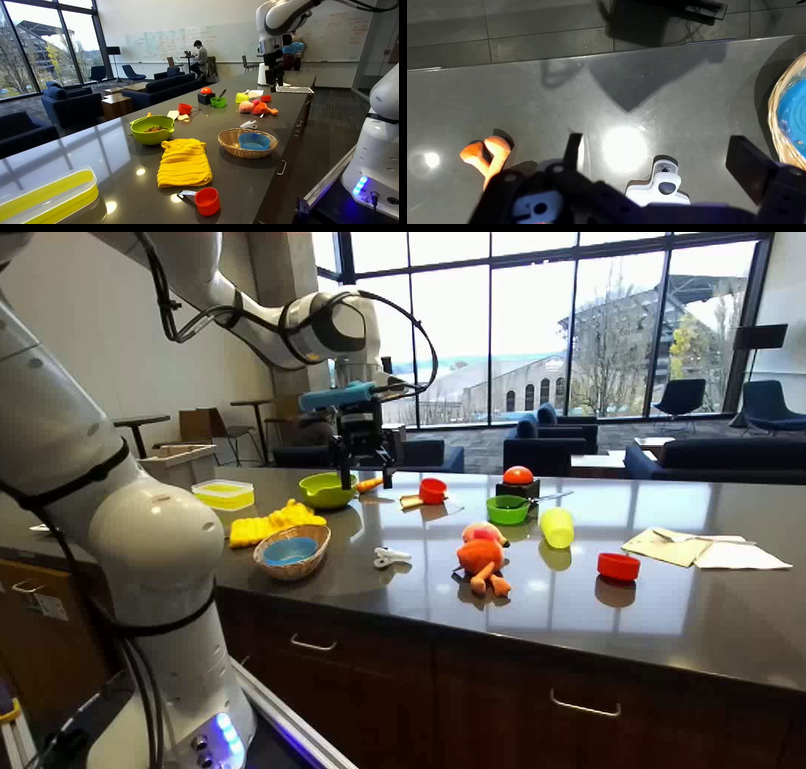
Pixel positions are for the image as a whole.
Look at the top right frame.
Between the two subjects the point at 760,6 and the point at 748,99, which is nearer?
the point at 748,99

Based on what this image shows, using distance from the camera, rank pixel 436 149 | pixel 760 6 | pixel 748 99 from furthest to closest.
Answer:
pixel 760 6, pixel 436 149, pixel 748 99

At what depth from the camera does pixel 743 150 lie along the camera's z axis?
0.144 meters

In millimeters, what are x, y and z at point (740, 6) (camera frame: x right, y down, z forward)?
(585, -462, 1181)

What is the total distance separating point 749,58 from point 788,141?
0.374 ft

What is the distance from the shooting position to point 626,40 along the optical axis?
4.074ft

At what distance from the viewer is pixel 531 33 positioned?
1259 millimetres

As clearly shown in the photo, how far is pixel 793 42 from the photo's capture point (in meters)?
0.344

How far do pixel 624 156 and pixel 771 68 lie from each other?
225mm

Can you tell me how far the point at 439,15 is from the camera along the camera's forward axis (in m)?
1.271

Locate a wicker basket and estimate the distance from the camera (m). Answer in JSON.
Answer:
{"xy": [774, 128], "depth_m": 0.319}

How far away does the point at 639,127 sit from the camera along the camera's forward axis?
37.1cm

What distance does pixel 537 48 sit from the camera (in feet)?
4.164

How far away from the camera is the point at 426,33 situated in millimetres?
1288

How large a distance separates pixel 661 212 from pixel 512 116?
33.4 cm

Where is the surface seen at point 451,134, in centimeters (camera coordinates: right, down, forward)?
(-22.6, 3.2, 39.2)

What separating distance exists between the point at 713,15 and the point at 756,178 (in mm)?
1221

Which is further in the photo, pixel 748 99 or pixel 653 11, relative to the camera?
pixel 653 11

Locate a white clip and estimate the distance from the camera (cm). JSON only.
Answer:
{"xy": [654, 196], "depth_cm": 36.0}
